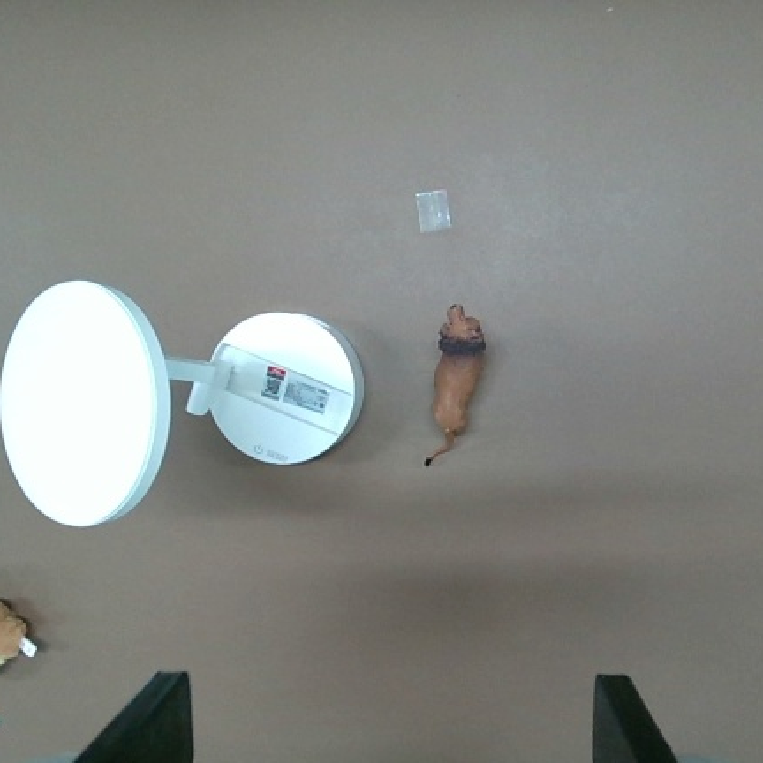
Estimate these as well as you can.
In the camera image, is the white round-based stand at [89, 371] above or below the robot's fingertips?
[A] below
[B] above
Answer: B
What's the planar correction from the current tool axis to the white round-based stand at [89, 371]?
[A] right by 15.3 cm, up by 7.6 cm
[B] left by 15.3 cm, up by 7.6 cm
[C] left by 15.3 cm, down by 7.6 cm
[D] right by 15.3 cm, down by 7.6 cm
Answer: B
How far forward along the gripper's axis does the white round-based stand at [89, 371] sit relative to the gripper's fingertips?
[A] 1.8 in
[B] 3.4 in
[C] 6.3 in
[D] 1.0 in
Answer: C
